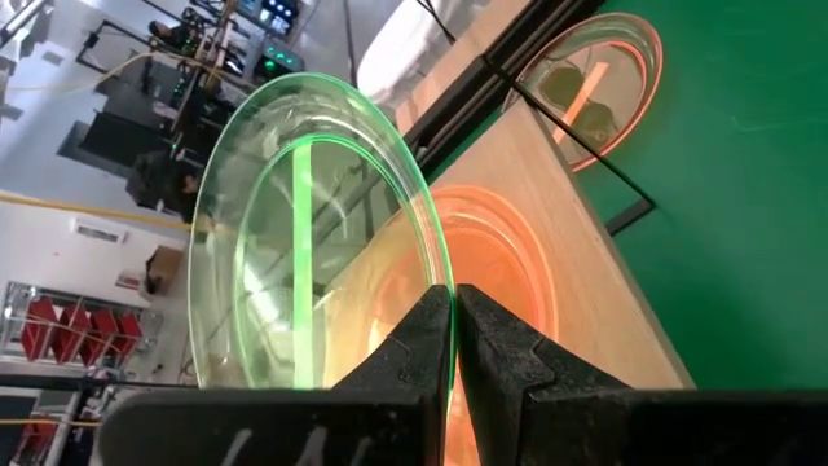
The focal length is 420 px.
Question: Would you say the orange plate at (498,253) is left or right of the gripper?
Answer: right

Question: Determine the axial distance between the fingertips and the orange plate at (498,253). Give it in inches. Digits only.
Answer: 2.9

